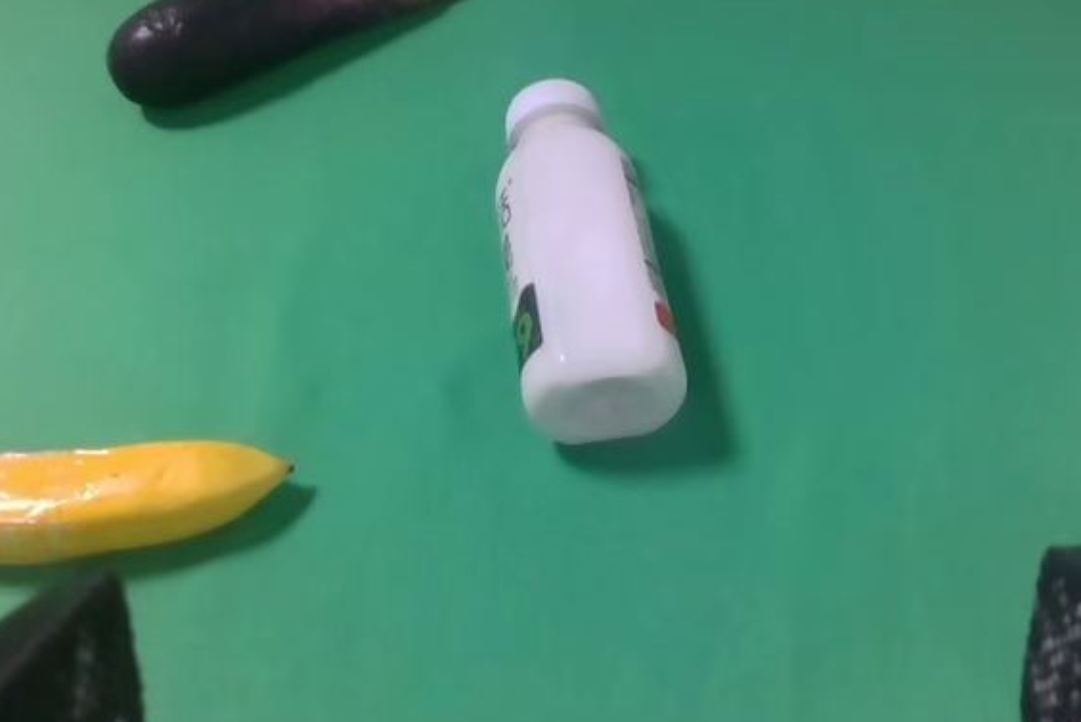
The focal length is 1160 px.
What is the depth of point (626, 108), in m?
0.527
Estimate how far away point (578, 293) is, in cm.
40.0
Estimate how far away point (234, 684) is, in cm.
37.1
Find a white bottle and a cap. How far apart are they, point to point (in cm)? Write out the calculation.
White bottle: at (599, 359), depth ≈ 38.5 cm
Cap: at (540, 96), depth ≈ 47.3 cm
Offset across the image ≈ 10.5 cm
Depth offset = 47.3 − 38.5 = 8.8 cm
Distance = √(offset across the image² + depth offset²) = √(10.5² + 8.8²) = 13.7 cm
